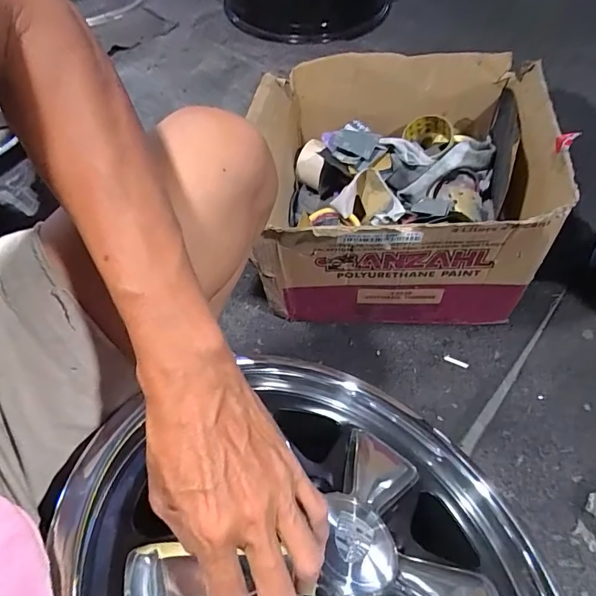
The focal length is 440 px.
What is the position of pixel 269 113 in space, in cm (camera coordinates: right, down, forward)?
(-4.8, -30.8, 73.1)

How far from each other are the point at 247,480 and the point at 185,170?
21.2 cm

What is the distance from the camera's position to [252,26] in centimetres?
121.9

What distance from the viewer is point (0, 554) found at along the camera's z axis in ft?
0.746

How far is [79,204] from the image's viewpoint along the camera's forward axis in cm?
25.4

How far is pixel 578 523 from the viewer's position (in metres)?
0.563

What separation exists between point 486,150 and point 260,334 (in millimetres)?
484

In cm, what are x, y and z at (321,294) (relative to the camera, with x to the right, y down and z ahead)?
(3.5, -0.6, 65.5)

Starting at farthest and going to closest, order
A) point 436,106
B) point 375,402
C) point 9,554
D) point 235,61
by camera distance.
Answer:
point 235,61, point 436,106, point 375,402, point 9,554

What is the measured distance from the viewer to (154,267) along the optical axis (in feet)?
0.853

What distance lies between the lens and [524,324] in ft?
2.334

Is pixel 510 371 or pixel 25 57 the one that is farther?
pixel 510 371

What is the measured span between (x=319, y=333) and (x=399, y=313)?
13.1 cm

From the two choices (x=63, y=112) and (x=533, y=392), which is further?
(x=533, y=392)

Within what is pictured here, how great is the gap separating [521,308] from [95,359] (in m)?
0.654

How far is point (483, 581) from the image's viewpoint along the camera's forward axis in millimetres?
374

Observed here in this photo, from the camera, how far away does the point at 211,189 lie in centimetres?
31.9

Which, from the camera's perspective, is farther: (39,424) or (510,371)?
(510,371)

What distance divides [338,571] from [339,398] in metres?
0.207

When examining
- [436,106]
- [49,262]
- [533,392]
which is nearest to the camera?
[49,262]

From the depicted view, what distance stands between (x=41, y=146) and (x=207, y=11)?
1.545m

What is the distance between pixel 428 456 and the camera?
0.469 meters

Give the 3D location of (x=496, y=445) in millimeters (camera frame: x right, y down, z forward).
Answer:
(278, 206, 614)
